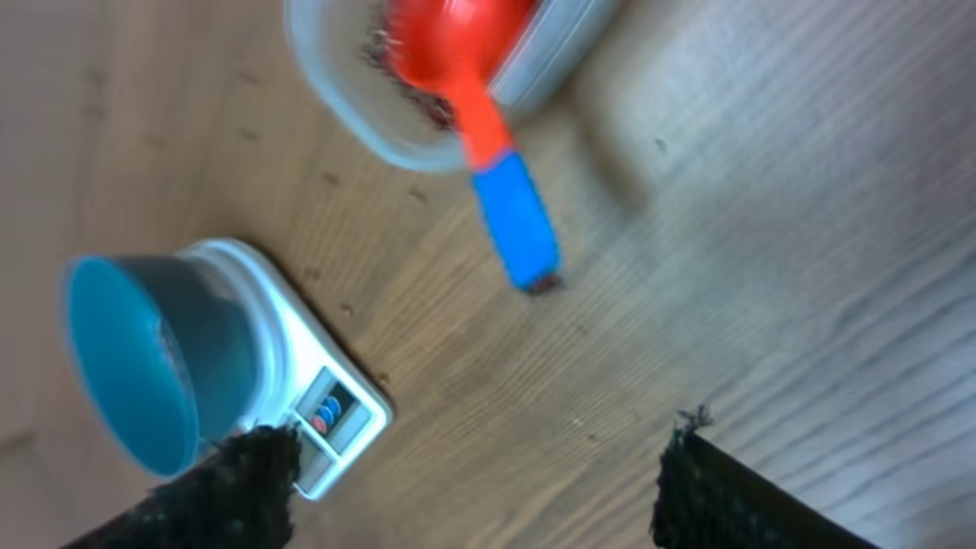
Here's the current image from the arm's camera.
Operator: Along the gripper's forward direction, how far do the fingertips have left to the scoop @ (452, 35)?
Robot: 17.0 cm
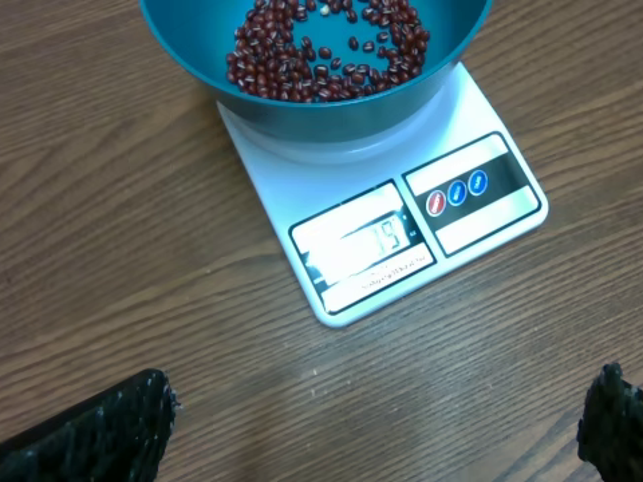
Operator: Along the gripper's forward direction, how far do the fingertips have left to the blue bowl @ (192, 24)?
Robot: 17.7 cm
